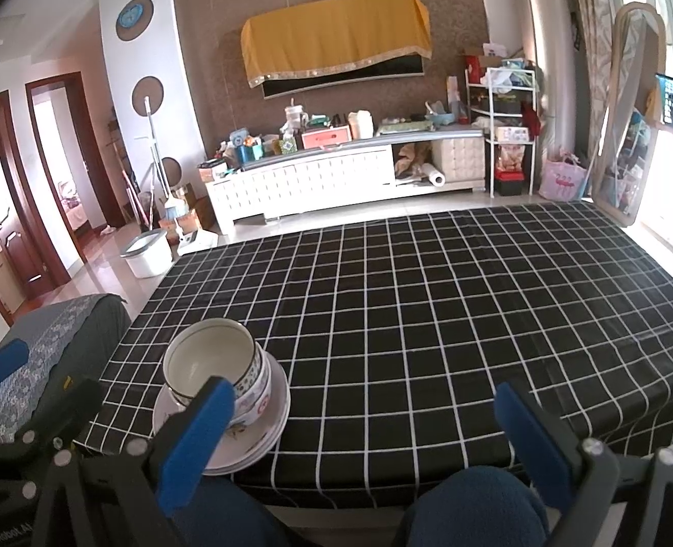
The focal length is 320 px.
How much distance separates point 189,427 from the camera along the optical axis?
0.235 feet

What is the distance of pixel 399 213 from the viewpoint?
1.72m

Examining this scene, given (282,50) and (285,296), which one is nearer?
(285,296)

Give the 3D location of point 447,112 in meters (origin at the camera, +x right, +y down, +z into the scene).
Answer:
(0.702, -1.065, 1.756)

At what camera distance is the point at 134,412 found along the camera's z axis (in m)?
0.38

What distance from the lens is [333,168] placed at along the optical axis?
1.74m

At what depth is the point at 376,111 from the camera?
182.5cm

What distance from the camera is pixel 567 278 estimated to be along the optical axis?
433mm

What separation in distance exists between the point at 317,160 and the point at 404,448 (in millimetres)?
1662

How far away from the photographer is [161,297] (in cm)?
63.1

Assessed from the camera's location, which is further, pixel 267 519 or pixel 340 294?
pixel 340 294

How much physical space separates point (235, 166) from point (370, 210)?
0.87m

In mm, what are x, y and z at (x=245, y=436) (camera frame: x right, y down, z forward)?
(-99, 169, 287)

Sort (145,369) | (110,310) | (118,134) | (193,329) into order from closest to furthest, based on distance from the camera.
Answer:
(193,329) < (145,369) < (110,310) < (118,134)

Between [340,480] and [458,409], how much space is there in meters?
0.15

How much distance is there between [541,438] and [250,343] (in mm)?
274

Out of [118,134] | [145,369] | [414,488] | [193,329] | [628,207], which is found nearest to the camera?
[414,488]

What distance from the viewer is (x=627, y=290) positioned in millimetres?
366

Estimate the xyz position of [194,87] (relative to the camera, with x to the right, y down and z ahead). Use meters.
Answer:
(-1.010, -1.290, 1.730)

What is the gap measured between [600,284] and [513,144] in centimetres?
151.3

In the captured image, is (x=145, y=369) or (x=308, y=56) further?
(x=308, y=56)

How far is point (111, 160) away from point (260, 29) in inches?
93.45

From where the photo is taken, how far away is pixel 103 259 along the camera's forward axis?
2.33 m
